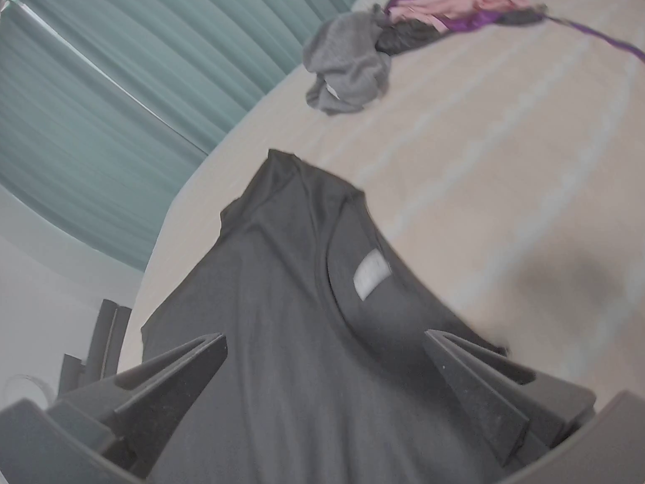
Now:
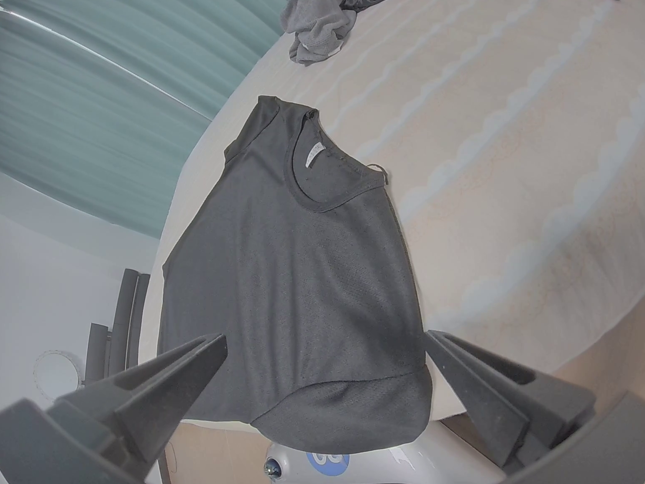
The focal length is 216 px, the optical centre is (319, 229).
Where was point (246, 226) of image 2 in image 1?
[258, 351]
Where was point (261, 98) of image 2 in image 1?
[273, 152]
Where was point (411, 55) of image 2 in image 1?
[503, 135]
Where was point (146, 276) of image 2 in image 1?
[126, 310]
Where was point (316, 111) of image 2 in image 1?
[361, 193]
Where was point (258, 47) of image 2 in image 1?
[260, 80]
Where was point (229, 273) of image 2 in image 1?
[234, 408]
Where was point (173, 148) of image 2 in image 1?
[164, 179]
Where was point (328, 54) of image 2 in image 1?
[363, 105]
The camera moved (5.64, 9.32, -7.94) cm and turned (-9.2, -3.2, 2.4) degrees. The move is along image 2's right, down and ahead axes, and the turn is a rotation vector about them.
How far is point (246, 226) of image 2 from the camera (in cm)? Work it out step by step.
Match in image 1: (258, 351)
Lens distortion: too large to triangulate
Depth ≈ 29.1 cm
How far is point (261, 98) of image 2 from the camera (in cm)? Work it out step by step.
Match in image 1: (273, 152)
Lens distortion: too large to triangulate
Depth ≈ 39.4 cm
